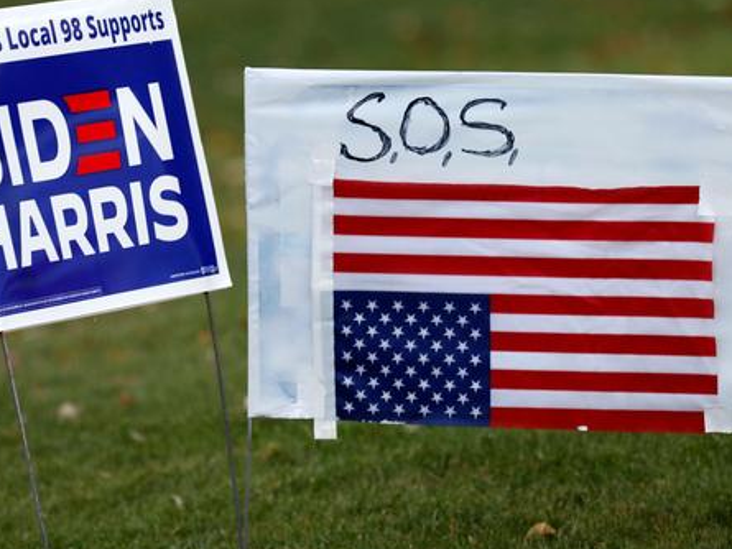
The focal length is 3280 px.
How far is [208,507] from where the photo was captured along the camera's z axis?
11.6 meters

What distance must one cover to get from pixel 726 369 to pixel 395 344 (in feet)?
3.08

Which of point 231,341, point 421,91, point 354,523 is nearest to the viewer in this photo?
point 421,91

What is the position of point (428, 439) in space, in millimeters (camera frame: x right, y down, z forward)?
(233, 616, 12215)

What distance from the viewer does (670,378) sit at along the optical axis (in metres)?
9.30

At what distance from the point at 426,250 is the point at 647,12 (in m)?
18.4

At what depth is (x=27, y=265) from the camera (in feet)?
28.6

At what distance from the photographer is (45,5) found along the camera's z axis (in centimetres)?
879

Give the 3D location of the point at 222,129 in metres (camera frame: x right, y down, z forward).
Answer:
(-1.04, -1.06, 23.80)

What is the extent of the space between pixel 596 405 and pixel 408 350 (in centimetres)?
56

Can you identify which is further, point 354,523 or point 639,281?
point 354,523

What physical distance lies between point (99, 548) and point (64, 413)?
123 inches

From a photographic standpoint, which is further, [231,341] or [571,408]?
[231,341]

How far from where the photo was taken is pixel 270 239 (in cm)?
928

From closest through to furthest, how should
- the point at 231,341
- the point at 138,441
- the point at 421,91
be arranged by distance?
1. the point at 421,91
2. the point at 138,441
3. the point at 231,341

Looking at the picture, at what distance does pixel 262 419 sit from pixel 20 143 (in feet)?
14.9

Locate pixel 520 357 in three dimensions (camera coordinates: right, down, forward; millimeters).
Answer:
(441, 237, 9359)

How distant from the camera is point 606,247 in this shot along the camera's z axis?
927 centimetres

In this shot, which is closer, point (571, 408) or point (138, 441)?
point (571, 408)

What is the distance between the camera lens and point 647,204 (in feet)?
30.2

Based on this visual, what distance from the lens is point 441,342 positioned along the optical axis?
9364 millimetres

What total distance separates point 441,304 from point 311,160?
562 mm

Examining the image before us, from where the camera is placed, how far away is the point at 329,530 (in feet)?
35.7
